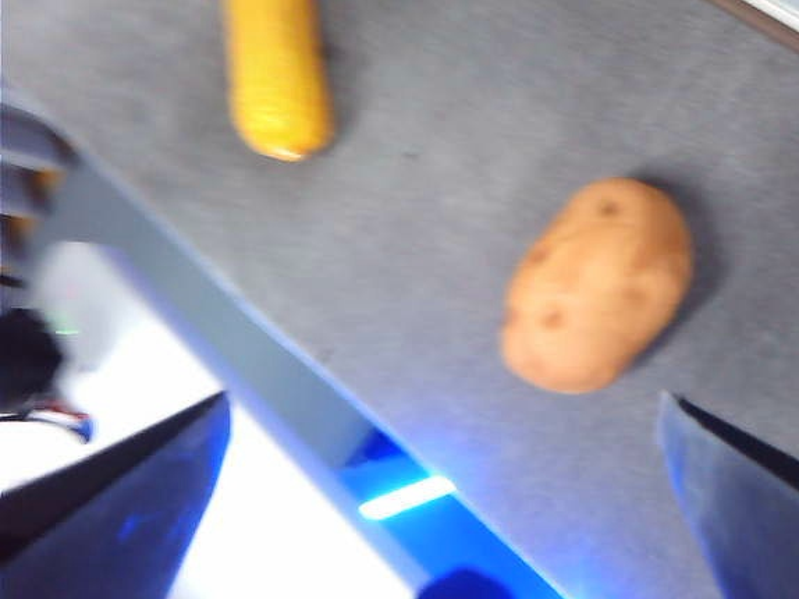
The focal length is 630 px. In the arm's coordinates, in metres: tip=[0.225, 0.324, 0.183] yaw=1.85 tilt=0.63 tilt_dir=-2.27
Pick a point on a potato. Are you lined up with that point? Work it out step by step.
Potato: pixel (602, 282)
Where the gripper would land if lowered vertically: (570, 393)
Offset right in the image ≈ 0.015 m
Offset up in the image ≈ 0.042 m
Image right, in the arm's axes = (cos(yaw), sin(yaw)) = (cos(1.85), sin(1.85)) = (-0.276, 0.961)
Image up, in the arm's axes = (-sin(yaw), cos(yaw)) = (-0.961, -0.276)
Move = offset right · image right + offset up · image up = 0.015 · (-0.276, 0.961) + 0.042 · (-0.961, -0.276) = (-0.045, 0.003) m
Target = tip + move = (0.225, 0.324) + (-0.045, 0.003) = (0.180, 0.327) m
Length of the move = √((-0.045)² + 0.003²) = 0.045 m
Lined up (within 0.02 m)? 0.045 ≥ 0.02, so no
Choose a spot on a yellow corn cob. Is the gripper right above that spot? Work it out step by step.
Yellow corn cob: pixel (280, 103)
Where the gripper would land if lowered vertically: (570, 393)
Offset right in the image ≈ -0.147 m
Offset up in the image ≈ 0.142 m
Image right, in the arm's axes = (cos(yaw), sin(yaw)) = (cos(1.85), sin(1.85)) = (-0.276, 0.961)
Image up, in the arm's axes = (-sin(yaw), cos(yaw)) = (-0.961, -0.276)
Move = offset right · image right + offset up · image up = -0.147 · (-0.276, 0.961) + 0.142 · (-0.961, -0.276) = (-0.096, -0.180) m
Target = tip + move = (0.225, 0.324) + (-0.096, -0.180) = (0.129, 0.144) m
Length of the move = √((-0.096)² + (-0.180)²) = 0.204 m
Lined up (within 0.02 m)? 0.204 ≥ 0.02, so no
